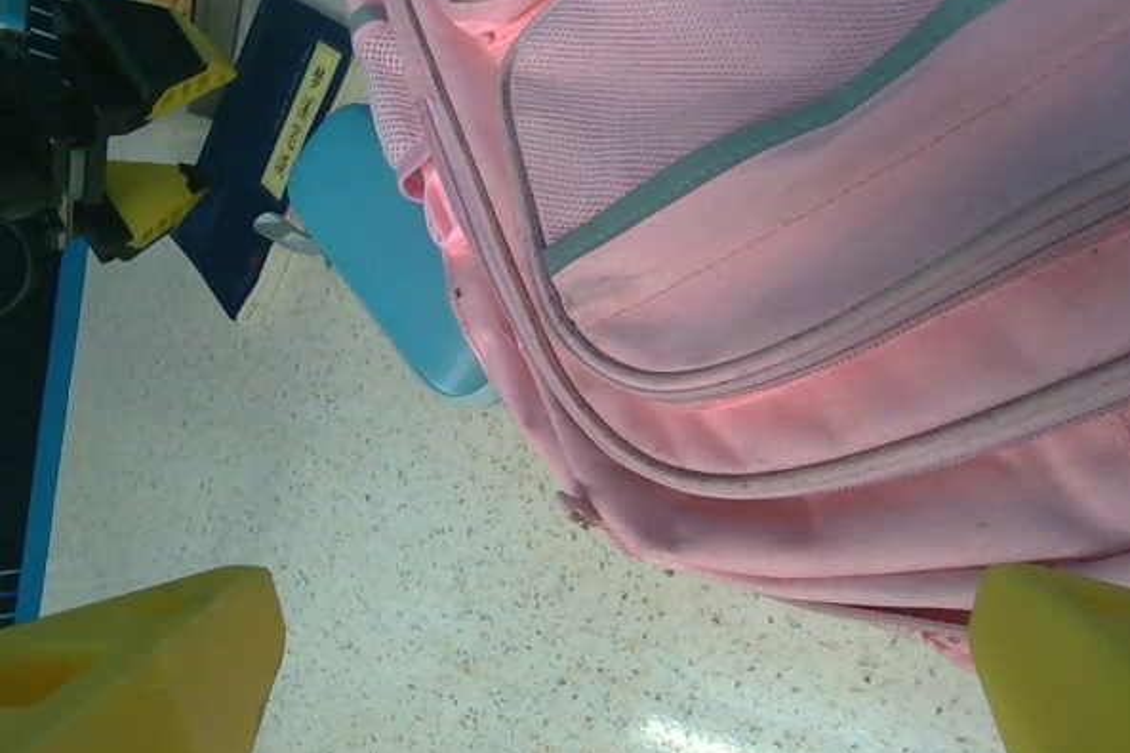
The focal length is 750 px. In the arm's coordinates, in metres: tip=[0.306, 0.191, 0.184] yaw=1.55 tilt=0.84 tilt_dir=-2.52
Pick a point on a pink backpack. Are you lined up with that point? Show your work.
Pink backpack: at (810, 166)
Going straight down, the gripper lands at: (856, 535)
Offset right in the picture: about 0.000 m
Offset up in the picture: about 0.085 m
Picture right, in the arm's axes = (cos(yaw), sin(yaw)) = (cos(1.55), sin(1.55)) = (0.021, 1.000)
Picture up, in the arm's axes = (-sin(yaw), cos(yaw)) = (-1.000, 0.021)
Move = offset right * picture right + offset up * picture up = 0.000 * (0.021, 1.000) + 0.085 * (-1.000, 0.021) = (-0.085, 0.002) m
New position = tip + move = (0.306, 0.191) + (-0.085, 0.002) = (0.221, 0.193) m
Length of the move = sqrt((-0.085)^2 + 0.002^2) = 0.085 m
Lined up (within 0.02 m)? 0.085 >= 0.02, so no
